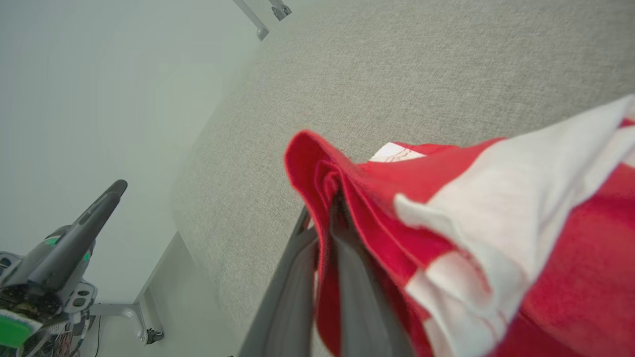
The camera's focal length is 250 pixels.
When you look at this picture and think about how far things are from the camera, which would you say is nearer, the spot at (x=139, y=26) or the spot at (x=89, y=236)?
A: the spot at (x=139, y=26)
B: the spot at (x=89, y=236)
B
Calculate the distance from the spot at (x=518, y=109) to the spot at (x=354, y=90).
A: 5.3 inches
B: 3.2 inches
A
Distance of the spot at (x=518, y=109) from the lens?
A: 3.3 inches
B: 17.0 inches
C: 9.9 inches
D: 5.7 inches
D
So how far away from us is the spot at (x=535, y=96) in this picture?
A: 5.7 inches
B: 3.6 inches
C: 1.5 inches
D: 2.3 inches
A
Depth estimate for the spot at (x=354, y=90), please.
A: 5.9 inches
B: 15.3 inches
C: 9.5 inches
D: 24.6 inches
C
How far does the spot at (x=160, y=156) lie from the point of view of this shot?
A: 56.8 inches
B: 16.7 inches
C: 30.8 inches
C
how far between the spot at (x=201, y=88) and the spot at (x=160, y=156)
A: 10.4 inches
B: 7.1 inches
A
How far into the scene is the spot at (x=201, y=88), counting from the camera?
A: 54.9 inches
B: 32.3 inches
B
